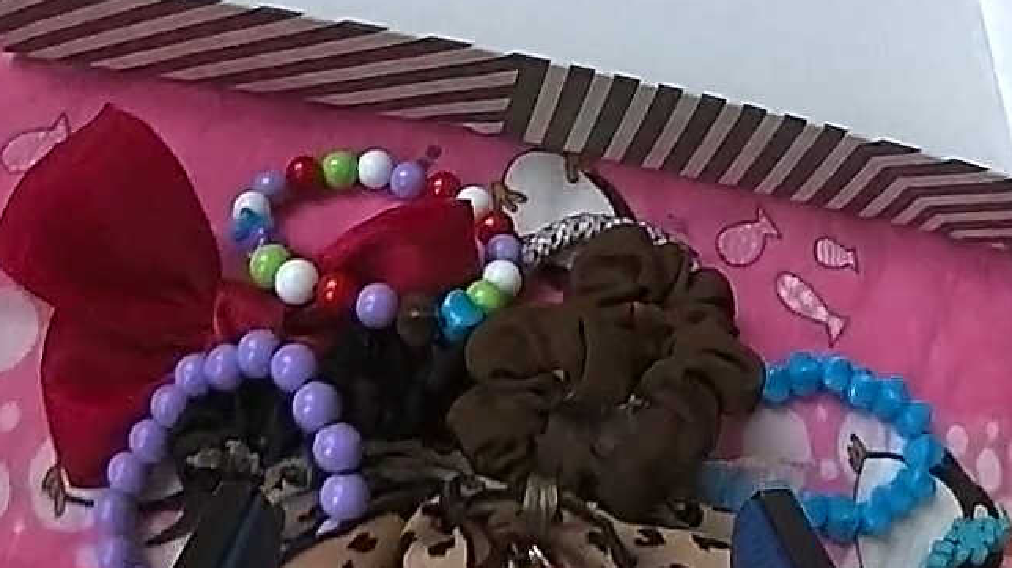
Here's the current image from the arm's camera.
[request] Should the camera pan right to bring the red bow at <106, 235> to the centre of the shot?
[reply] no
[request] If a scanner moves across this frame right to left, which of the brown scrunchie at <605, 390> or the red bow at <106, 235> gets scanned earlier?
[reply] the brown scrunchie
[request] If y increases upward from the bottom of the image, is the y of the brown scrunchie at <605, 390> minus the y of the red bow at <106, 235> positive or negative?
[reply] negative
